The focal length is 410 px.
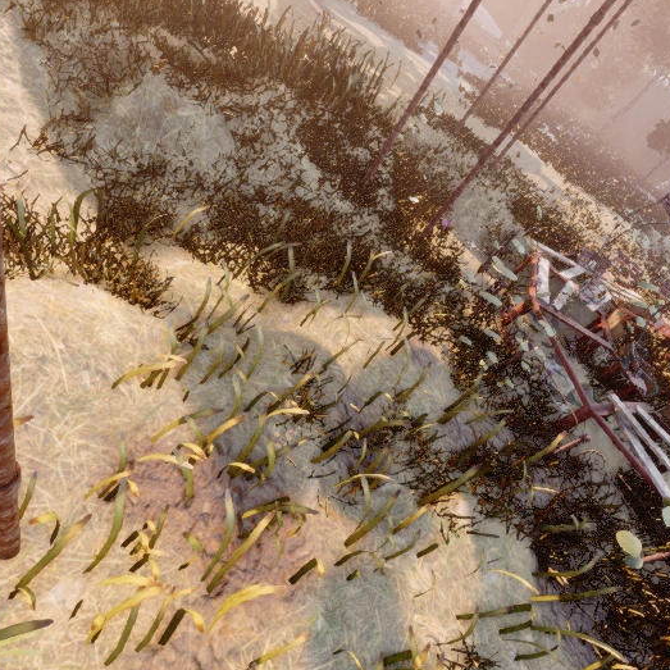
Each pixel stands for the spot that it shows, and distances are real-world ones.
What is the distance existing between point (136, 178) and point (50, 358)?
4.66 m

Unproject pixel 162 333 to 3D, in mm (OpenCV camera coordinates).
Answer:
(-2226, -28, 5292)

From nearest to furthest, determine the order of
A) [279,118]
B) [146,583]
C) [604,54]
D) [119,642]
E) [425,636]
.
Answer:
[146,583] → [119,642] → [425,636] → [279,118] → [604,54]

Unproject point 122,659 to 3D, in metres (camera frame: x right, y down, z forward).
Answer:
(-1.67, 2.55, 3.32)

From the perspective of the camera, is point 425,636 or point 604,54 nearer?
point 425,636

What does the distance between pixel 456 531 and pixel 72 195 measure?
7.78m

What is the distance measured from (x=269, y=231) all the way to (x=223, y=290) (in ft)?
11.1

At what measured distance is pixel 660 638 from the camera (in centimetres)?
619

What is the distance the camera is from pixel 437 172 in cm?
1504

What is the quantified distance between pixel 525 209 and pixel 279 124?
1047 centimetres

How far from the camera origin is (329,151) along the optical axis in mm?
10718

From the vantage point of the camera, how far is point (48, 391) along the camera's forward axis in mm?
4065

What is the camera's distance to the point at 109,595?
11.8 ft

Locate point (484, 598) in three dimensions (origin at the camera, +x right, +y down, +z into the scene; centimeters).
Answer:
(199, 349, 555)

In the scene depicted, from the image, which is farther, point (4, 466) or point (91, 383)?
point (91, 383)

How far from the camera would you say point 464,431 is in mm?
7322

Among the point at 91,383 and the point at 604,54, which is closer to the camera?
the point at 91,383

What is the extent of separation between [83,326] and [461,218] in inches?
498

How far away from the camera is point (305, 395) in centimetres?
601

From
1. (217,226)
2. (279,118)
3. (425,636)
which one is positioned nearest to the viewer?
(425,636)

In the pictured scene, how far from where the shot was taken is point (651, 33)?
4283 centimetres

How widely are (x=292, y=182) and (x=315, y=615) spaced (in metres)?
8.26

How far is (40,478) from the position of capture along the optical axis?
148 inches
